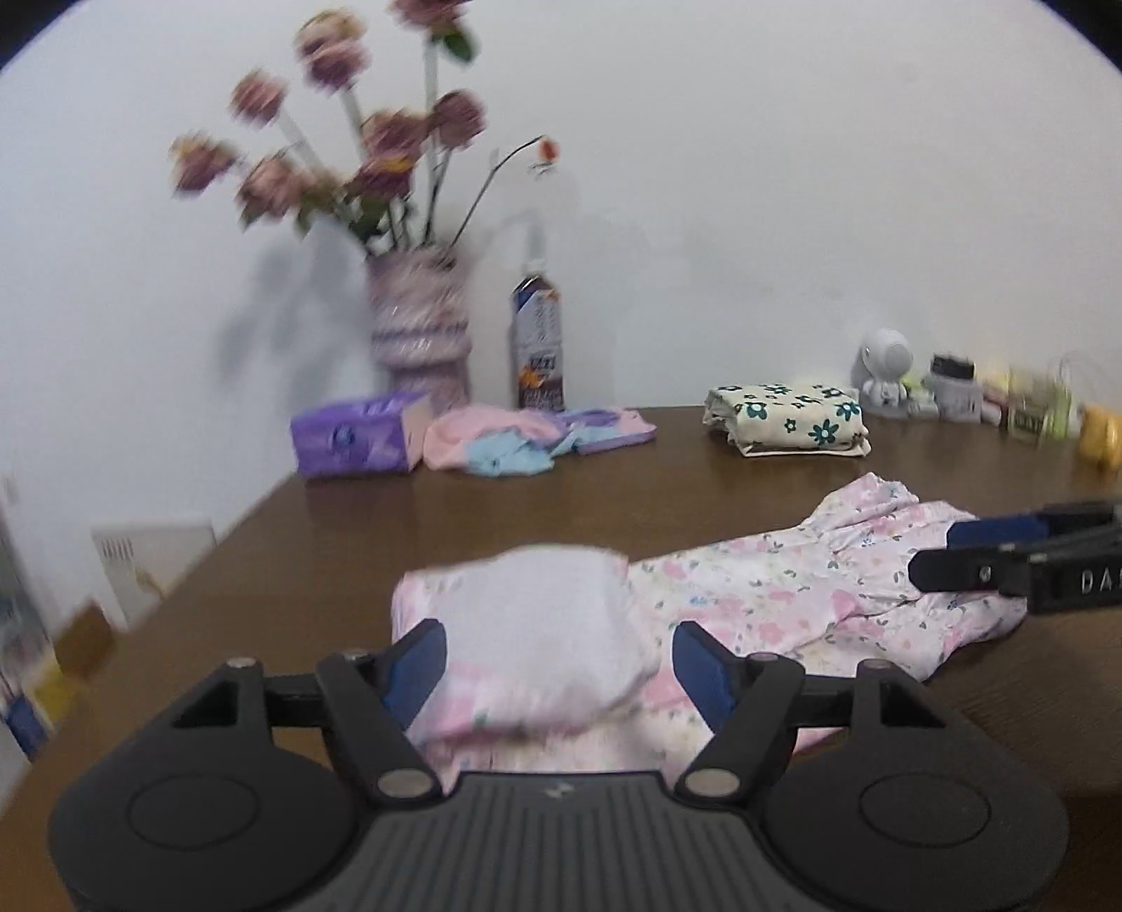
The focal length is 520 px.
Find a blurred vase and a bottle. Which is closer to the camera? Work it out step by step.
Blurred vase: at (419, 330), depth ≈ 58.4 cm
Bottle: at (537, 344), depth ≈ 64.4 cm
Depths: 58.4 < 64.4
Answer: blurred vase
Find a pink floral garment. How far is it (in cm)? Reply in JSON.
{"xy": [772, 597], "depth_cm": 28.0}
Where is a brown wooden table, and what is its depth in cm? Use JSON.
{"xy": [562, 485], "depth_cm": 47.8}
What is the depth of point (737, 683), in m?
0.104
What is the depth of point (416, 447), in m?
0.535
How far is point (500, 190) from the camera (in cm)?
62.2
